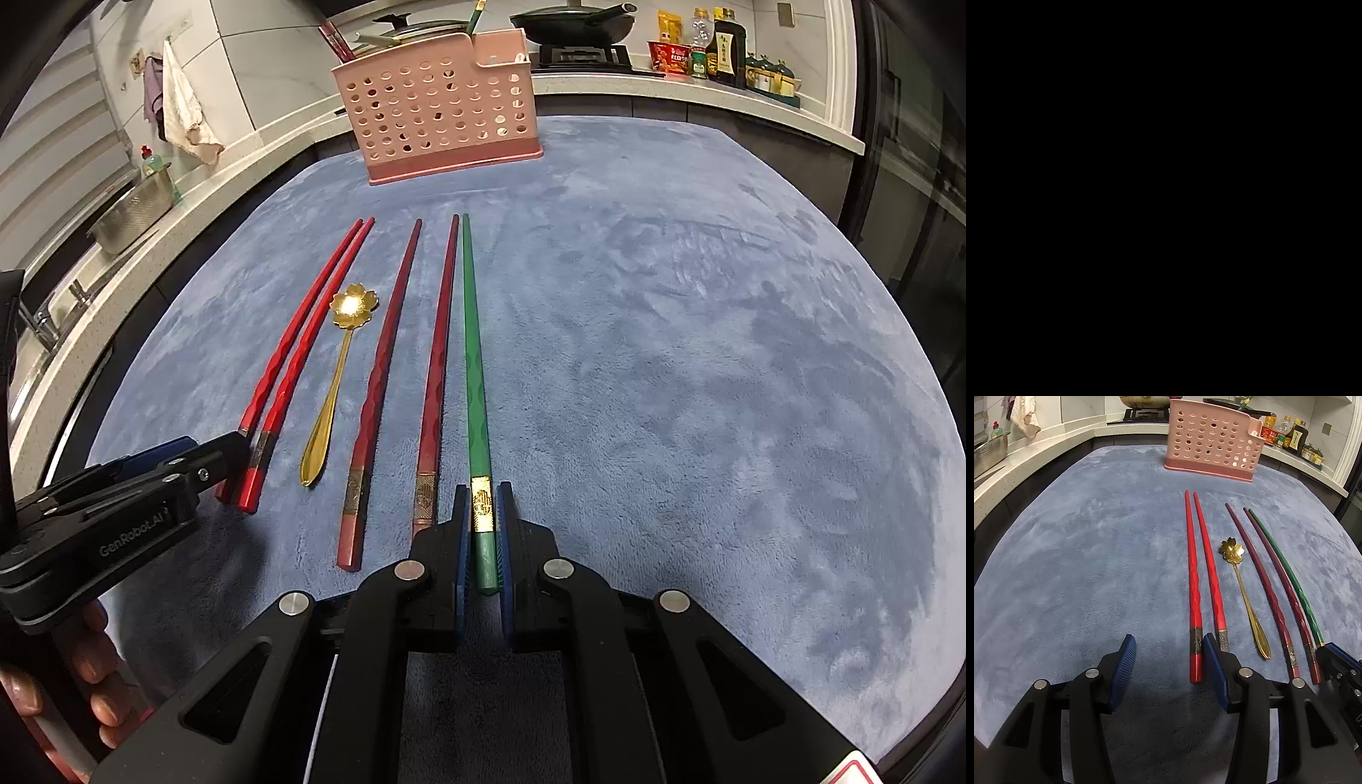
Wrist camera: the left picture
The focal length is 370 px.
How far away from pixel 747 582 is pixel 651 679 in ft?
0.201

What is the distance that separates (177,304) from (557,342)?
0.409 meters

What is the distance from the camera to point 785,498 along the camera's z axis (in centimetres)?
10.2

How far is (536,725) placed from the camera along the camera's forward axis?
0.079 meters

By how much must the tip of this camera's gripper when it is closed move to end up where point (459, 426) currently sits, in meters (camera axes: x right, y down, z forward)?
(-0.011, -0.029, 0.018)

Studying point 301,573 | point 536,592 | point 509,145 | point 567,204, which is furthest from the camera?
point 509,145

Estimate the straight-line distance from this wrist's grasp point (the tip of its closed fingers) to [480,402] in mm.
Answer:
42

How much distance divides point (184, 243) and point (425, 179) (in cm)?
36.4

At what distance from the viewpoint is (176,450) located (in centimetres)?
15.2

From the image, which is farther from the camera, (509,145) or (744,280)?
(509,145)

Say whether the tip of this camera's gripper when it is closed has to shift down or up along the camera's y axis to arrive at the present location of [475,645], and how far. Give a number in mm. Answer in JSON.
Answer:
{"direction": "down", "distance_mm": 37}

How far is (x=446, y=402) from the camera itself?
0.154 m

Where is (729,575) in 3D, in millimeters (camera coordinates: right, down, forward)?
(79, 55, 93)

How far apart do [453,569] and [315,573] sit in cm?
7.2

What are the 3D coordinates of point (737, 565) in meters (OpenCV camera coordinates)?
(0.083, 0.053, 0.094)

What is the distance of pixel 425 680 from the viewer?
9.3 cm

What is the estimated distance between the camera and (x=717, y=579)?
9.4cm

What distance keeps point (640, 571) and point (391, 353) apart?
0.142 meters

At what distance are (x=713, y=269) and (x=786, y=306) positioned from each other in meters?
0.049

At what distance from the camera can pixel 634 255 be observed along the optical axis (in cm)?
19.1

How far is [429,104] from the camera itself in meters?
0.262

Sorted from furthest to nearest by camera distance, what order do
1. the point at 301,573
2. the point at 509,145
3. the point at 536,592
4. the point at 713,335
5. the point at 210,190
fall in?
the point at 210,190
the point at 509,145
the point at 713,335
the point at 301,573
the point at 536,592

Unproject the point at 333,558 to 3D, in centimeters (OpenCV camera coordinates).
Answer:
(-5.6, 5.6, 12.2)

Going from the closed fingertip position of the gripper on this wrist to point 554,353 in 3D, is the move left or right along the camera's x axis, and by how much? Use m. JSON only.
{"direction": "right", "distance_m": 0.029}

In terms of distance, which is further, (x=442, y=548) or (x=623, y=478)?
(x=623, y=478)

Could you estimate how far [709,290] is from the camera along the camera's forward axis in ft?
0.546
